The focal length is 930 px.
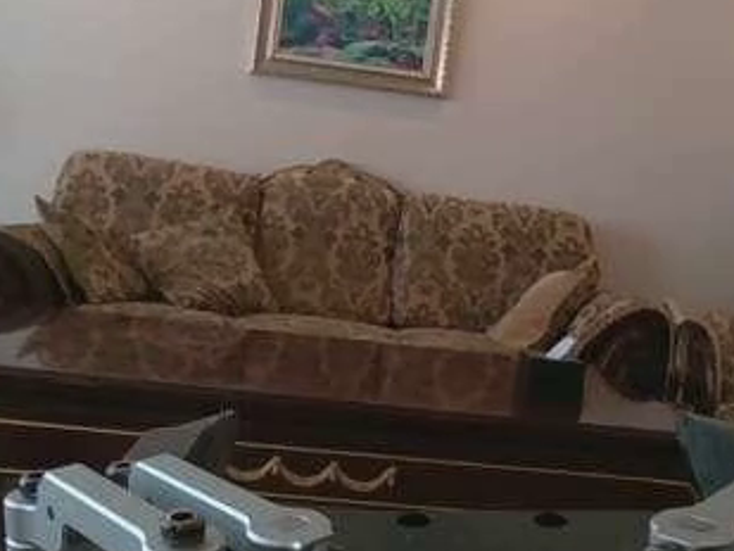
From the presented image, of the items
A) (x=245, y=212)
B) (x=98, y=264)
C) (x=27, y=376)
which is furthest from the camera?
(x=245, y=212)

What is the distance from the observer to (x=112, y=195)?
3468 millimetres

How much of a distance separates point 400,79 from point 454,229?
71.2cm

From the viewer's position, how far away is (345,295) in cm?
351.0

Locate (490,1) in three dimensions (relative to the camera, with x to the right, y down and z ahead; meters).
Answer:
(0.516, -1.149, 3.810)

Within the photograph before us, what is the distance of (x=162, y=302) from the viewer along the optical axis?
321.9cm

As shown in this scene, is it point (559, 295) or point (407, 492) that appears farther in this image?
point (559, 295)

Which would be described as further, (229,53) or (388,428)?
(229,53)

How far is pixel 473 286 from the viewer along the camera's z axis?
3.513 meters

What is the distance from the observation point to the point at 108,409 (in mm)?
1746

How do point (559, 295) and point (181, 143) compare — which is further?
point (181, 143)

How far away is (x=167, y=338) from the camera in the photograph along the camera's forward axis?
2.239m

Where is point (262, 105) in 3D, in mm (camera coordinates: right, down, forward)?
(-424, -696, 3793)

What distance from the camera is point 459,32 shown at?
3813 mm

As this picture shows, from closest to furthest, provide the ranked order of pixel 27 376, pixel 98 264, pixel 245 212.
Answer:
1. pixel 27 376
2. pixel 98 264
3. pixel 245 212

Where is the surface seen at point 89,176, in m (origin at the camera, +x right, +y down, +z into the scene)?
(-1.026, -0.369, 3.482)

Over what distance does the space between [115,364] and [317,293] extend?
65.83 inches

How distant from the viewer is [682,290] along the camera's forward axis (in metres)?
3.926

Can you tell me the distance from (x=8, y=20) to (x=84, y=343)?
219.7 centimetres

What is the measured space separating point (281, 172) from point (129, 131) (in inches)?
25.79

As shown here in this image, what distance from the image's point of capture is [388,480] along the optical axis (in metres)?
1.793

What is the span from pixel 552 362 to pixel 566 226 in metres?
1.686

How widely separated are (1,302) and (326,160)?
148.2 centimetres
